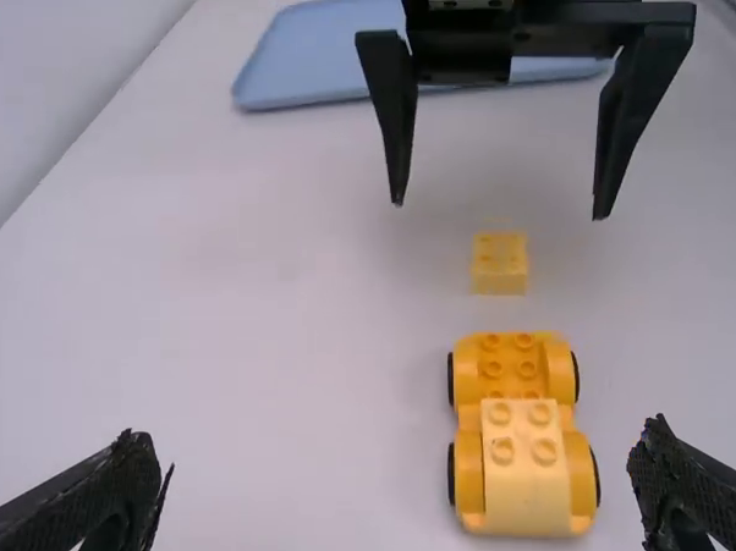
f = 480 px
closer one? the spot at pixel 246,214 / the spot at pixel 680,364
Answer in a sentence.
Between the spot at pixel 246,214 and the spot at pixel 680,364, the one more in the foreground is the spot at pixel 680,364.
What's the distance to the spot at pixel 361,17 from the camera position? A rough figure will do. Answer in a sentence.
The estimated depth of the spot at pixel 361,17 from the camera is 60 centimetres.
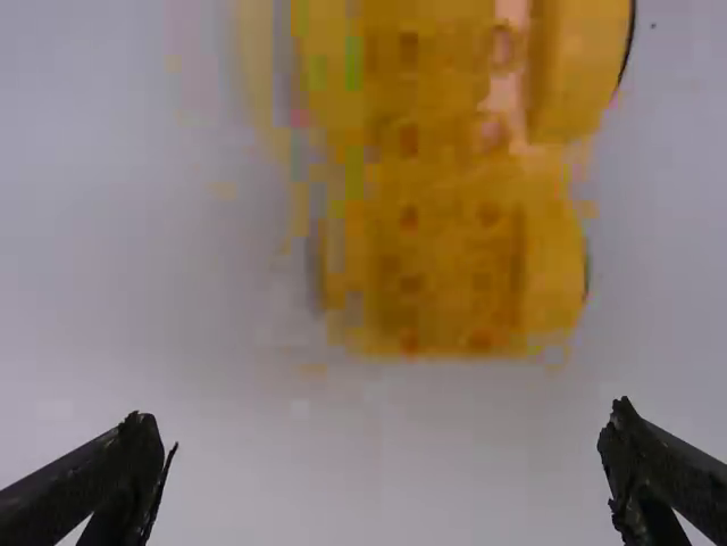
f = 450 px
closer one? the spot at pixel 310,445 / the spot at pixel 676,342
Answer in a sentence.
Between the spot at pixel 310,445 and the spot at pixel 676,342, the one more in the foreground is the spot at pixel 676,342.
What's the distance to the spot at pixel 625,344 from the camera position? A rough figure will do. Answer in a sentence.
The estimated depth of the spot at pixel 625,344 from the camera is 13 centimetres.
